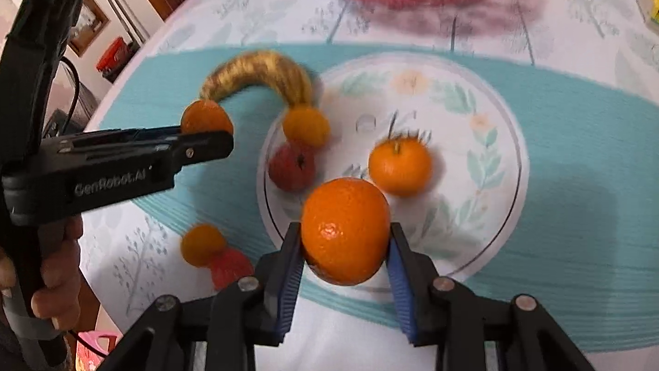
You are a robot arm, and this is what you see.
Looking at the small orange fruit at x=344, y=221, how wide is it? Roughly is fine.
0.04 metres
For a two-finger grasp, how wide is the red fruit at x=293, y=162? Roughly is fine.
0.03 metres
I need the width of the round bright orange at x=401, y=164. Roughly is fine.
0.04 metres
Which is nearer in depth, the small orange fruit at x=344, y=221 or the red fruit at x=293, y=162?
the small orange fruit
